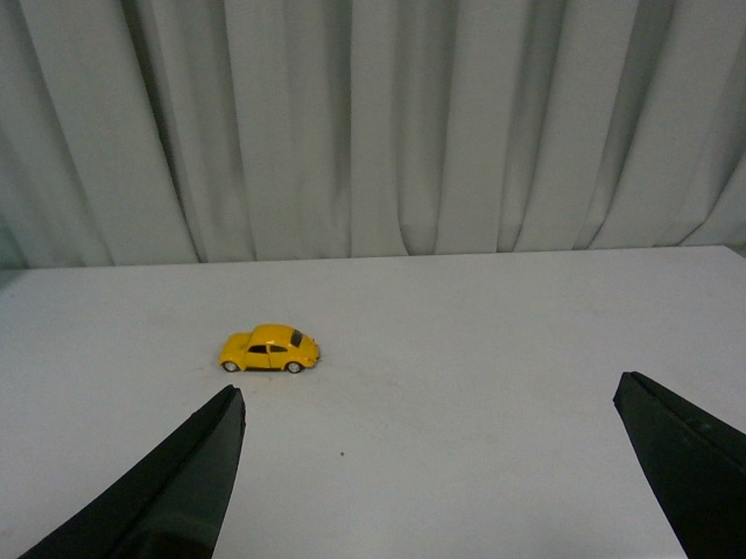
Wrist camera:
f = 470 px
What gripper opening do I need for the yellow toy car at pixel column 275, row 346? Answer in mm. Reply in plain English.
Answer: In reality, the yellow toy car at pixel column 275, row 346 is 47 mm wide.
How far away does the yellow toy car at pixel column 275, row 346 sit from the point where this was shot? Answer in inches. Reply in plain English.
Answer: From where the picture was taken, the yellow toy car at pixel column 275, row 346 is about 18.3 in away.
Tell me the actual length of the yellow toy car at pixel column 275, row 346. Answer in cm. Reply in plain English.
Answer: Measured along its longest side, the yellow toy car at pixel column 275, row 346 is about 10.0 cm.
